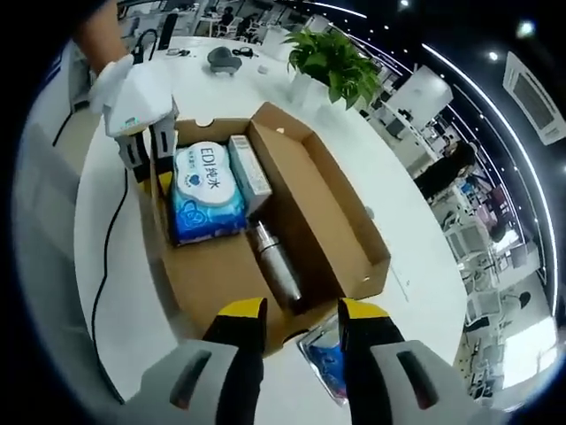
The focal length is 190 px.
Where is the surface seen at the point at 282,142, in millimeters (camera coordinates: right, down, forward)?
(-25, -124, 295)

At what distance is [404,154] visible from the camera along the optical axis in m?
2.58

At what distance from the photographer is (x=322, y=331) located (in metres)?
0.23

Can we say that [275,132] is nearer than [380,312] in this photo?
No

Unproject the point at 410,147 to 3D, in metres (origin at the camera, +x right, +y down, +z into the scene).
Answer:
(1.838, -1.120, 2.484)

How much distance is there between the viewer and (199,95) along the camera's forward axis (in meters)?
0.37

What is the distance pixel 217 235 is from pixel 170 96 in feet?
0.61

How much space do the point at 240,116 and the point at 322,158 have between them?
23.3 centimetres

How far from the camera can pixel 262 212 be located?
266mm

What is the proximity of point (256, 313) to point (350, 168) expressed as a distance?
501mm

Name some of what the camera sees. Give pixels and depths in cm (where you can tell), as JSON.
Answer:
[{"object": "dark mouse", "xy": [222, 57]}, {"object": "potted plant", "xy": [340, 67], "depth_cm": 41.9}, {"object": "box", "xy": [212, 274], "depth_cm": 20.9}, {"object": "wipes pack", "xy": [209, 191], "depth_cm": 19.7}, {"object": "blue pouch", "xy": [323, 359], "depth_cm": 19.0}]

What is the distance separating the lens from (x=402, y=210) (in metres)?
0.56

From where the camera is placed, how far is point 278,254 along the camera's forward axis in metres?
0.24

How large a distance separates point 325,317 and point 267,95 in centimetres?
63.3

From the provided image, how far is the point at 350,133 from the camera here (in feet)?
2.21

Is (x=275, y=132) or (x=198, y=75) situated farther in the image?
(x=198, y=75)

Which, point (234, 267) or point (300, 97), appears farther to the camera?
point (300, 97)

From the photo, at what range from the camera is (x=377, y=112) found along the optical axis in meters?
3.58
